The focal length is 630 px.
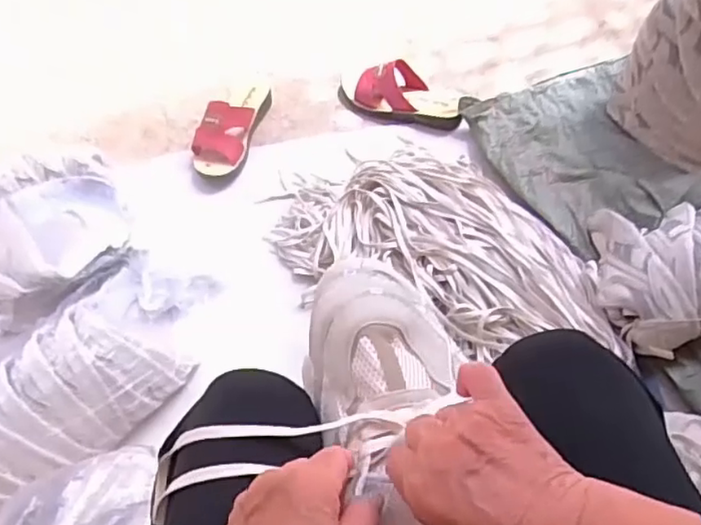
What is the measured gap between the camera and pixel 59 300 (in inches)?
31.12

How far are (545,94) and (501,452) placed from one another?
0.949 metres

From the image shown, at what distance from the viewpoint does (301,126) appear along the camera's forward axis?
1156 millimetres

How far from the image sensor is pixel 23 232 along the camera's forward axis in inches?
32.37

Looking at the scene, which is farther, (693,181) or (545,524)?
(693,181)

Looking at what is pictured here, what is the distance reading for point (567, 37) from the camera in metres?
1.242

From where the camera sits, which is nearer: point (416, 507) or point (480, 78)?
point (416, 507)

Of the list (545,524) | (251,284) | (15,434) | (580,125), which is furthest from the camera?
(580,125)

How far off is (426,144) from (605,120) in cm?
31.7

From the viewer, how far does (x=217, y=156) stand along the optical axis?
41.50 inches

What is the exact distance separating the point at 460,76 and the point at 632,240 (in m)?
0.513

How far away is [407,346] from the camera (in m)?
0.436

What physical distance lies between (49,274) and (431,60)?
31.97 inches

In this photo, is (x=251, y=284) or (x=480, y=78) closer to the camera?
(x=251, y=284)

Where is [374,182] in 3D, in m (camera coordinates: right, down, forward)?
(0.036, -0.119, 0.933)

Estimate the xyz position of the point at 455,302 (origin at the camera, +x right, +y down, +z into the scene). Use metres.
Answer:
(0.138, 0.052, 0.830)

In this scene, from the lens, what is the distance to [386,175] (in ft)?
3.066

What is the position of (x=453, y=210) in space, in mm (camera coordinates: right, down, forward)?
(145, -73, 887)

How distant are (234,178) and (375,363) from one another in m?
0.741

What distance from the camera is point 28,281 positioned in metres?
0.779

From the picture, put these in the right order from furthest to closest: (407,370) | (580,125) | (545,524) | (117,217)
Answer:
(580,125)
(117,217)
(407,370)
(545,524)

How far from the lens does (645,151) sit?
41.33 inches

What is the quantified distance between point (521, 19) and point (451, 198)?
66.8 cm
